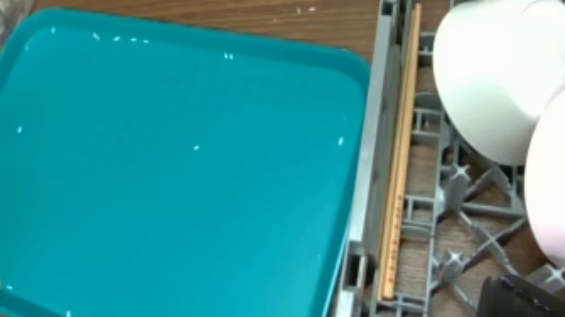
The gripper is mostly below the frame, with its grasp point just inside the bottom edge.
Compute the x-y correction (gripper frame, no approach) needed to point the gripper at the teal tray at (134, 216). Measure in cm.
Move 8.0 centimeters left and 22.5 centimeters down.

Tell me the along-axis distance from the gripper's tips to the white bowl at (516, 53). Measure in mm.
Approximately 237 millimeters.

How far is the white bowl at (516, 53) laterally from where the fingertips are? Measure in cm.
It comes to 17.4 centimeters right.

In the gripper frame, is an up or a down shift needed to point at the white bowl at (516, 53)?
You'd move down.

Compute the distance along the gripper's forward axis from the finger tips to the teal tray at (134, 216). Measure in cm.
Around 33.0 centimeters to go.

